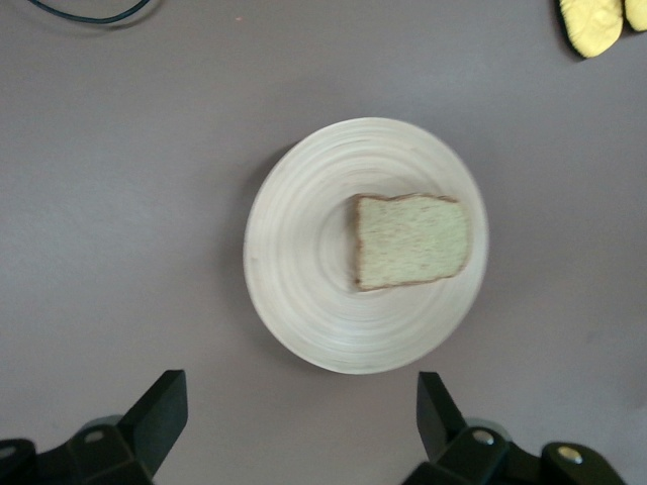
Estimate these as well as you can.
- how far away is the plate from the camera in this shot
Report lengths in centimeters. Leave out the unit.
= 46.8
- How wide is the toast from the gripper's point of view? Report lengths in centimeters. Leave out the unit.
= 14.4
